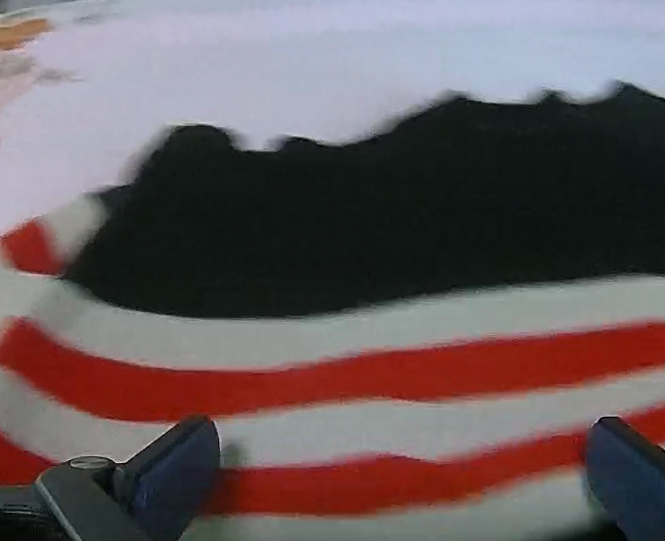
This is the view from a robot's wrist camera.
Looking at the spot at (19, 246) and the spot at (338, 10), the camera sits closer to the spot at (19, 246).
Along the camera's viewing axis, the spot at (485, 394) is 192 millimetres out.
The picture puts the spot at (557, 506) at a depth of 161 millimetres.
